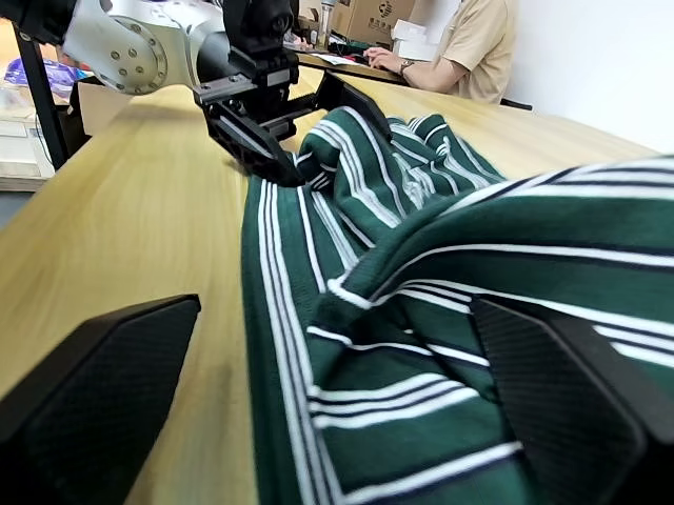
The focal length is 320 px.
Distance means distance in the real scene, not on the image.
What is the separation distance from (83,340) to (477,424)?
0.097 metres

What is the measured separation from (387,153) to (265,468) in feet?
0.586

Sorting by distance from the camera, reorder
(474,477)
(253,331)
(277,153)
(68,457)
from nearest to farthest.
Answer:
(68,457) < (474,477) < (253,331) < (277,153)

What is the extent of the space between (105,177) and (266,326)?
159 mm

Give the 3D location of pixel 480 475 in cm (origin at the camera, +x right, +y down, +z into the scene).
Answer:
(3.5, 5.0, 8.0)

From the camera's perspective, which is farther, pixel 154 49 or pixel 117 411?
pixel 154 49

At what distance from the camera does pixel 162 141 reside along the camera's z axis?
0.831 feet

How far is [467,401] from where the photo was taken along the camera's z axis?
0.310ft

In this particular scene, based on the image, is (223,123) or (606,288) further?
(223,123)

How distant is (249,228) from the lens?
16.6 centimetres

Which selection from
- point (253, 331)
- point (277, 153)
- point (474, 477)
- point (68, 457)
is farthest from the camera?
point (277, 153)

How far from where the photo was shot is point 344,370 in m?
0.102

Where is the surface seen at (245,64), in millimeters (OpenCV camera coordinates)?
(-64, -143, 221)

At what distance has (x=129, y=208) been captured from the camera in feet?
0.560

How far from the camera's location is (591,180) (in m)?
0.089

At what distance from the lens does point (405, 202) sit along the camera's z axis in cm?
19.8

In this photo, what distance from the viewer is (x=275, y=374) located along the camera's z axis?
101mm

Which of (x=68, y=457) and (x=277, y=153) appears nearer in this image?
(x=68, y=457)

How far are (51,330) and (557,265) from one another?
16.2 centimetres

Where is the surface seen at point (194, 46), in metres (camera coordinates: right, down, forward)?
(-0.113, -0.177, 0.250)

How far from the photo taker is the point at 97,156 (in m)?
0.215

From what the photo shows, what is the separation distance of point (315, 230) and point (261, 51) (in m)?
0.147

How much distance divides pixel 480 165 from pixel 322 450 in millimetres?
274
